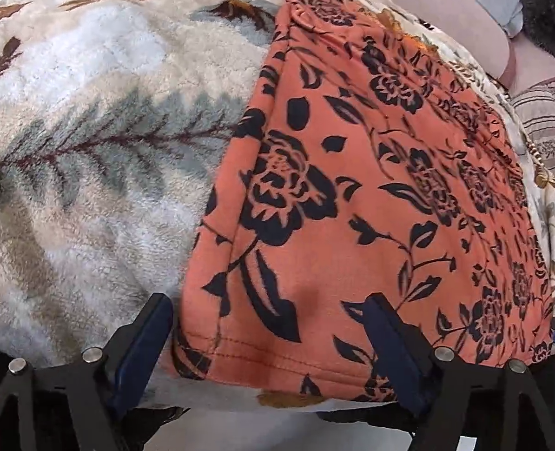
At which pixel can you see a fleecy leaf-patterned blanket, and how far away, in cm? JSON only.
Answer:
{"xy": [49, 142], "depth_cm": 10.7}

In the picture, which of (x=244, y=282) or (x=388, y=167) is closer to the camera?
(x=244, y=282)

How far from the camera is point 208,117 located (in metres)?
0.152

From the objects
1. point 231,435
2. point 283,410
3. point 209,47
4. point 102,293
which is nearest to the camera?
point 102,293

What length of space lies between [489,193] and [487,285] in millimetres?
127

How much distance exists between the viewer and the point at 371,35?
28.1 cm

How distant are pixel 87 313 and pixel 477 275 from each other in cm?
27.5

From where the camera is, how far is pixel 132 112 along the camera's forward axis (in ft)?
0.429

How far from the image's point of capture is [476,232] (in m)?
0.223

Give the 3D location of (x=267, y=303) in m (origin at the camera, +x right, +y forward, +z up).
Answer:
(-0.005, 0.132, -0.037)

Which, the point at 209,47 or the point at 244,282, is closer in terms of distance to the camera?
the point at 244,282

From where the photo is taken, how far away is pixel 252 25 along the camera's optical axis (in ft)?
0.730

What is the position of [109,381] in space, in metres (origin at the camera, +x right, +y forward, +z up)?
(-0.045, 0.060, -0.043)

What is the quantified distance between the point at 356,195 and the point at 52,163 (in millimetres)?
173

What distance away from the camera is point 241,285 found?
12.8cm

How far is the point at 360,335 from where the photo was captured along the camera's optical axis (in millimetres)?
146

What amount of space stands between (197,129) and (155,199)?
0.048 m

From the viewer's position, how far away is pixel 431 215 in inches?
7.57
